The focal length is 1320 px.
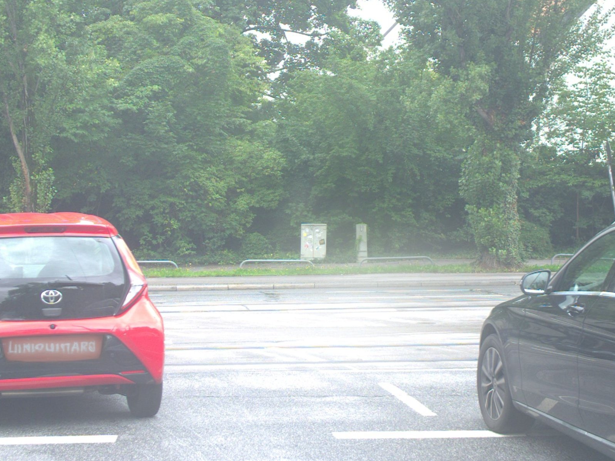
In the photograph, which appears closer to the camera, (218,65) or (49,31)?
(49,31)

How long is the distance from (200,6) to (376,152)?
6.77m

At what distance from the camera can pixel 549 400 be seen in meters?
7.80

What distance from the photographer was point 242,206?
38.6 m

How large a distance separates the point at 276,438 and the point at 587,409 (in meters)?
2.45

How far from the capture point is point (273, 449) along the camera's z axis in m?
8.28

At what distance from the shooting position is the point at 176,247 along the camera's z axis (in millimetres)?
37878

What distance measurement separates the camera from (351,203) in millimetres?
40408

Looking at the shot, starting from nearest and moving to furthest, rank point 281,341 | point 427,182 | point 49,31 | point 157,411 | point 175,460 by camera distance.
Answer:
point 175,460 → point 157,411 → point 281,341 → point 49,31 → point 427,182

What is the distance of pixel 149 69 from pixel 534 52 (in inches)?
442

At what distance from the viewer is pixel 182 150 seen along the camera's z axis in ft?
121

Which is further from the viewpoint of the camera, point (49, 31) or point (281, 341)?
point (49, 31)

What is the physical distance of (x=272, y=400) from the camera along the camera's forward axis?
10.2 metres

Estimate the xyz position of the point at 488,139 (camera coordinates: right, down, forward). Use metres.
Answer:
(5.19, -2.58, 38.15)

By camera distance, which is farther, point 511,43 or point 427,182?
point 427,182

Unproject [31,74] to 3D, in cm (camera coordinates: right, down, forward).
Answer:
(-644, -363, 3083)

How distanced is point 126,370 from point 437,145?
29745 mm

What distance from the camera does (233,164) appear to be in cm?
3829

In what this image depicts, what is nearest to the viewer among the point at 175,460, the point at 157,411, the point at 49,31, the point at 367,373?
the point at 175,460

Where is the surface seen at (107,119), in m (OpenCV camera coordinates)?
(-5.42, -3.00, 35.73)

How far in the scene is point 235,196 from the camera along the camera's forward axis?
37.8 m

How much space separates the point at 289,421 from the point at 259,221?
102 ft

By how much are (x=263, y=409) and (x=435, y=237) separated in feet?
96.4
